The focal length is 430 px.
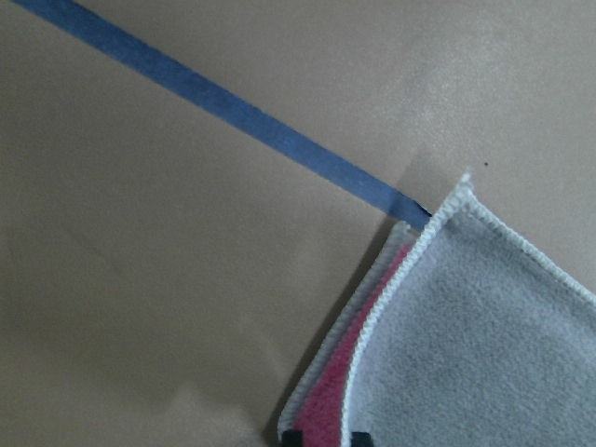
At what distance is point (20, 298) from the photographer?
0.456ft

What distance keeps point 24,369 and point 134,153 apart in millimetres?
79

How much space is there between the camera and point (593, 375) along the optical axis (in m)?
0.190

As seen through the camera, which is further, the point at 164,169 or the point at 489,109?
the point at 489,109

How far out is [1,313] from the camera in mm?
138

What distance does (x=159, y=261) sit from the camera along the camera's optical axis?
5.84 inches

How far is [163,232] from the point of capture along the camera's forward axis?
14.8 cm

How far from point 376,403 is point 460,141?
10.9 centimetres

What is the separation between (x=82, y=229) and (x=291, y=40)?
3.84 inches

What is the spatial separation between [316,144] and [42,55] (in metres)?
0.094

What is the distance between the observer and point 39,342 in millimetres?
141

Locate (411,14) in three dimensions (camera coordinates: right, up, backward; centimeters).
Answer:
(4.3, 8.2, -16.7)

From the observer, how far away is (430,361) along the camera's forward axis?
0.567 ft

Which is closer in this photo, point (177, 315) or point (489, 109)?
point (177, 315)

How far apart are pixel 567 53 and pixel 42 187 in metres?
0.211

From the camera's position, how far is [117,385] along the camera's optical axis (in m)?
0.146

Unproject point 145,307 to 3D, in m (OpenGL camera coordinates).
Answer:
(-0.052, -0.028, -0.148)

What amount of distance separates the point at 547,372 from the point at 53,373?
0.193 meters

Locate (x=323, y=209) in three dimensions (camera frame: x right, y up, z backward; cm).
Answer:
(0.9, 0.6, -16.1)

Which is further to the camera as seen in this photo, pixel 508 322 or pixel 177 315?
pixel 508 322

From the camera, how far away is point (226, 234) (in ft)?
0.502
